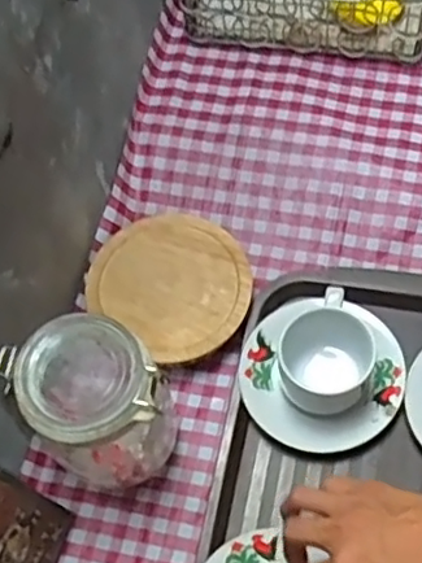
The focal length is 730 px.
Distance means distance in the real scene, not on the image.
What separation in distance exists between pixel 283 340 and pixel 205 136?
24.7 centimetres

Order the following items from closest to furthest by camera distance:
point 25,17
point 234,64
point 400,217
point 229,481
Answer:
point 25,17 → point 229,481 → point 400,217 → point 234,64

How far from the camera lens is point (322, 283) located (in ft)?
2.27

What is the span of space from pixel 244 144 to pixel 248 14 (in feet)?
0.42

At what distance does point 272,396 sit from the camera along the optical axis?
2.115ft

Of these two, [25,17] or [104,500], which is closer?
[25,17]

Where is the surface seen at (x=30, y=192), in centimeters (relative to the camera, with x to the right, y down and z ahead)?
(-14.0, -6.6, 59.5)

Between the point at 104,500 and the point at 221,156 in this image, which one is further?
the point at 221,156

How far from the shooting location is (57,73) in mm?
604

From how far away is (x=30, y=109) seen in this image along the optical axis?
22.68 inches

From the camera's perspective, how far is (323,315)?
2.047 ft

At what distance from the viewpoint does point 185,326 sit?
0.67 m

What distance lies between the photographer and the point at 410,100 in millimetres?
763

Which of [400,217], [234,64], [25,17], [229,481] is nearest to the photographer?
[25,17]

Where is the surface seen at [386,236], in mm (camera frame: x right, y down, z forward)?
(171, -41, 715)

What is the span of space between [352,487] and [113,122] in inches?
16.88

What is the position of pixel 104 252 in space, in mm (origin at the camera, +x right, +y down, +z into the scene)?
(-100, -25, 712)

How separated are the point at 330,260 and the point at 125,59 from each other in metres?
0.27

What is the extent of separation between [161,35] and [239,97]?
0.370ft

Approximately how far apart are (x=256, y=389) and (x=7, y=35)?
334mm

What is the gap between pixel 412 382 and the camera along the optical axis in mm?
642

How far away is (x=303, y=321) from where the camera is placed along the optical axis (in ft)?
2.06

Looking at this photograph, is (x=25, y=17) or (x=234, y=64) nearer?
(x=25, y=17)
